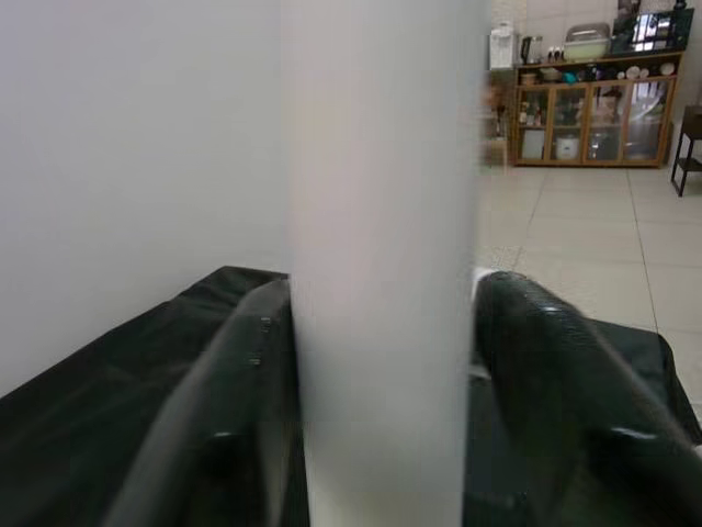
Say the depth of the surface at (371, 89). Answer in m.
That's 0.065 m.
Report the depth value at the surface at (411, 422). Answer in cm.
The camera is 7.7 cm from the surface at (411, 422).
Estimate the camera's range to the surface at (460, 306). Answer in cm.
Looks like 7.6 cm.
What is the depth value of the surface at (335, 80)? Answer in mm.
It's about 66 mm away.
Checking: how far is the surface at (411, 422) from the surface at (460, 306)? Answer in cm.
It comes to 2.2 cm.
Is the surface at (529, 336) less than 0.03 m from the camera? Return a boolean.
false
